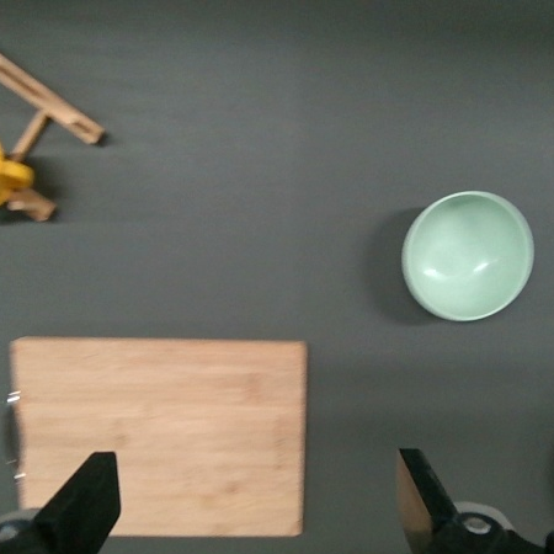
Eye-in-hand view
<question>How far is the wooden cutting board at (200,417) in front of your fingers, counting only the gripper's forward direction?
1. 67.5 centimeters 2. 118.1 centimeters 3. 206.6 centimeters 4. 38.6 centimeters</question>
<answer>4</answer>
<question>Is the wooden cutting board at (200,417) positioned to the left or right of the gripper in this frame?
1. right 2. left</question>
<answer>2</answer>
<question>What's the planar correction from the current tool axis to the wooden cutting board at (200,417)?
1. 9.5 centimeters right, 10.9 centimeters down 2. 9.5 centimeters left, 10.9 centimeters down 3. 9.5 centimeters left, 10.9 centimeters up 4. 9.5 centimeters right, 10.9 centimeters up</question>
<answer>2</answer>
